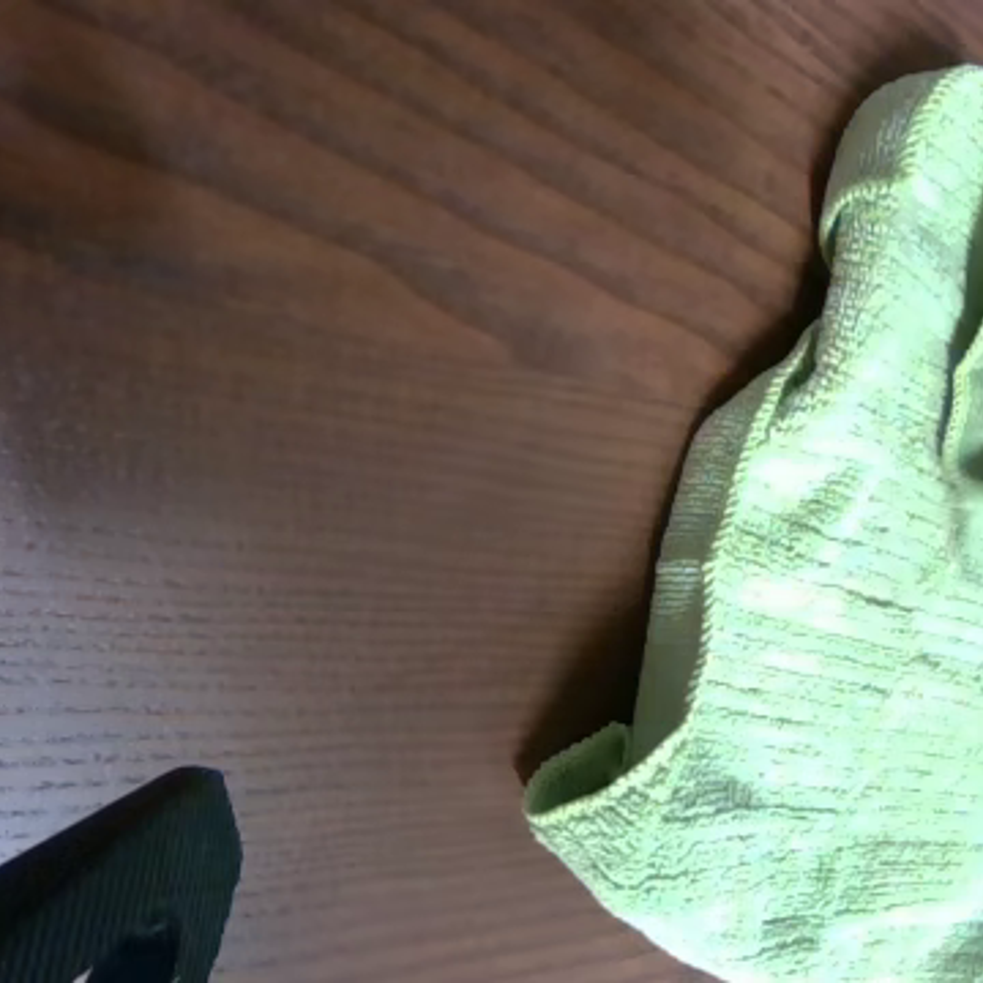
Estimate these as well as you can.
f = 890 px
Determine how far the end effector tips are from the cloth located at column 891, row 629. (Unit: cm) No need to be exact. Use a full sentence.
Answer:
The Euclidean distance from the gripper fingertips to the cloth located at column 891, row 629 is 21 cm.
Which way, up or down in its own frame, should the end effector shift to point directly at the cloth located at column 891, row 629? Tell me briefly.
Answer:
Go down.
